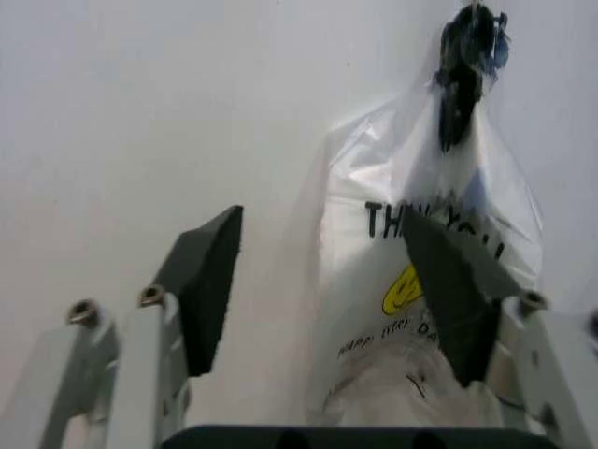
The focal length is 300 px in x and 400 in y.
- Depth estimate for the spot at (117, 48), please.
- around 29.6 centimetres
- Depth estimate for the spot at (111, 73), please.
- around 30.2 centimetres
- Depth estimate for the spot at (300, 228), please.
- around 39.9 centimetres
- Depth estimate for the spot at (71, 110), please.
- around 30.7 centimetres
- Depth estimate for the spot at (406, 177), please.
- around 33.9 centimetres
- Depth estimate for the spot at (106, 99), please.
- around 31.0 centimetres
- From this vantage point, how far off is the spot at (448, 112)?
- around 34.4 centimetres
